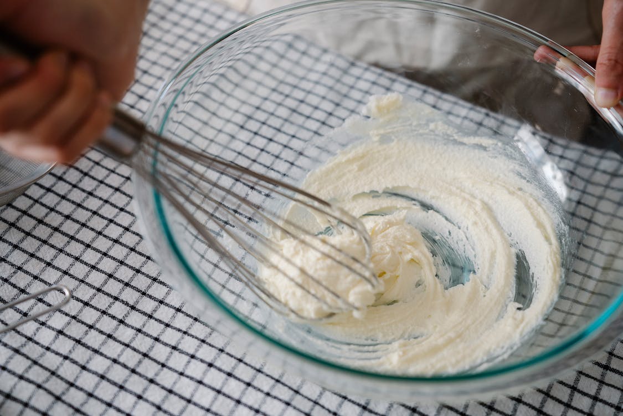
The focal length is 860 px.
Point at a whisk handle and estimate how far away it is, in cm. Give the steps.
Location: (122, 136)
Opposite edges: (112, 156), (131, 116)
Apparent span = √((131 − 112)² + (156 − 116)²) = 44 px
True span ≈ 2.2 cm
Depth = focal length × true span / apparent span = 860 × 2.2 / 44 = 43.0 cm
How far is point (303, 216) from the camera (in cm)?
57.2
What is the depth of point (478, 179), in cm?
59.4
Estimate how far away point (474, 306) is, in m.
0.521
